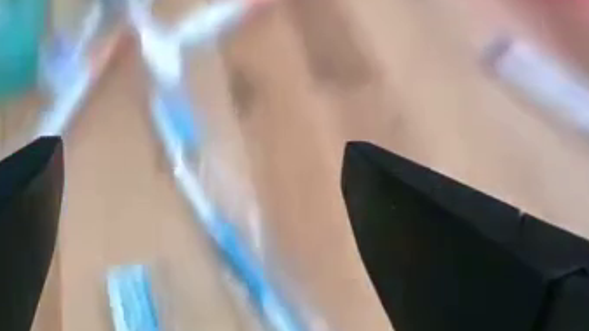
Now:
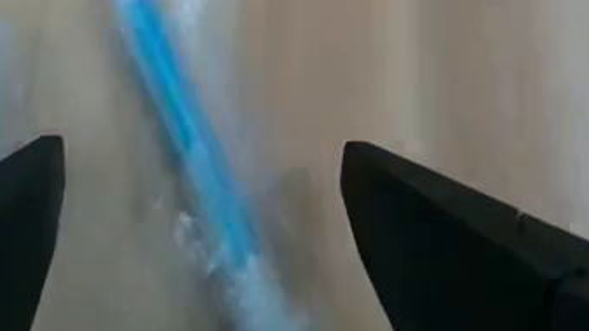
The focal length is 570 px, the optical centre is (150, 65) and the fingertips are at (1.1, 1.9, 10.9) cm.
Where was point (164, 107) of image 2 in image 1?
[245, 272]
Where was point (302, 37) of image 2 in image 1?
[300, 212]
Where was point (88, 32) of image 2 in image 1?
[191, 246]
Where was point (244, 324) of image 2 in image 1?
out of view
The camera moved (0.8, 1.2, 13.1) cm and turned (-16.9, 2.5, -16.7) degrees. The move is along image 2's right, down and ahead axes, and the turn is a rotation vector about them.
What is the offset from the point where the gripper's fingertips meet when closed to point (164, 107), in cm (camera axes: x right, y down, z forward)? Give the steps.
Match in image 1: (245, 272)
Lens distortion: small, but there's too little parallax to triangulate reliably
Depth by eye ≈ 12.0 cm
Right of the camera = (x - centre x) × depth / focal length = (164 - 150) × 12.0 / 570 = 0.3 cm
Down from the camera = (y - centre y) × depth / focal length = (107 - 65) × 12.0 / 570 = 0.9 cm
From the fingertips = (right, down, depth) - fingertips = (0.3, 0.9, 12.0) - (1.1, 1.9, 10.9) = (-0.8, -1.0, 1.1) cm
Between the fingers? maybe
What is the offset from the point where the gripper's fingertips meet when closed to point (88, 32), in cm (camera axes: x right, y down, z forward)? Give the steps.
Match in image 1: (191, 246)
Lens distortion: small
Corrected for the turn = (191, 246) rotated by (16.9, -2.5, 16.7) degrees = (137, 75)
Shift in x = 137 - 88 = 49 px
Pixels from centre = 137 - 150 = -13 px
Depth = (focal length × move right - pixels from centre × move ahead) / shift = (570 × 0.8 - (-13) × 13.1) / 49 = (456 - (-170.3)) / 49 = 626.3 / 49 = 12.8 cm
Right of the camera = (x - centre x) × depth / focal length = (88 - 150) × 12.8 / 570 = -1.4 cm
Down from the camera = (y - centre y) × depth / focal length = (32 - 65) × 12.8 / 570 = -0.7 cm
From the fingertips = (right, down, depth) - fingertips = (-1.4, -0.7, 12.8) - (1.1, 1.9, 10.9) = (-2.5, -2.6, 1.9) cm
Between the fingers? no
